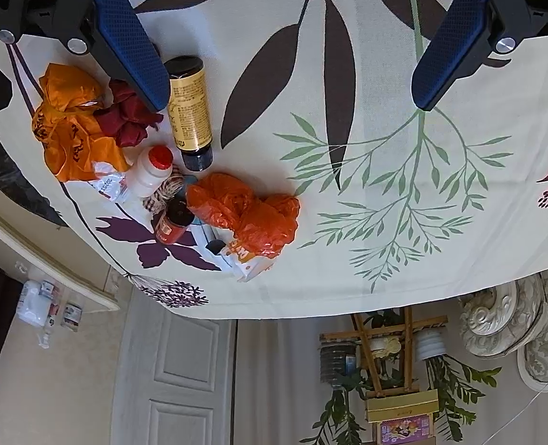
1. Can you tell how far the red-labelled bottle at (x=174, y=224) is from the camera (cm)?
Somewhere near 21.0 centimeters.
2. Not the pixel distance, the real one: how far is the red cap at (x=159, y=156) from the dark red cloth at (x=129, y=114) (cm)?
About 4.4 centimeters apart.
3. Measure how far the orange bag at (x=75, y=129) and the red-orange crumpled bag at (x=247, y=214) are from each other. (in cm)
About 12.8 centimeters apart.
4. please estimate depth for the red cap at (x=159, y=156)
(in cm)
It's about 17.8 centimeters away.
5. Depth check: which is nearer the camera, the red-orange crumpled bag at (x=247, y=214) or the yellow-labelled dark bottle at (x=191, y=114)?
Should be the yellow-labelled dark bottle.
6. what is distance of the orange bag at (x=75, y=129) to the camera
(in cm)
About 14.7 centimeters from the camera.
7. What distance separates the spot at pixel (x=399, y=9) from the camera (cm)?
10.6 centimeters or so.
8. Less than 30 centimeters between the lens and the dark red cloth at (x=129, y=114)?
yes
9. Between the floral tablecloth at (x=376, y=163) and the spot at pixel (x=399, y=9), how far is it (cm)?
Approximately 10.9 centimeters.
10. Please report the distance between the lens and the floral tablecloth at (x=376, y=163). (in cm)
19.4 centimeters from the camera.
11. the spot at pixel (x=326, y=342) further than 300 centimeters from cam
no
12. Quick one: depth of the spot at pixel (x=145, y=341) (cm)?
Roughly 149.6 centimeters.
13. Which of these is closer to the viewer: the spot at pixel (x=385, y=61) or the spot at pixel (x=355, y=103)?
The spot at pixel (x=385, y=61).
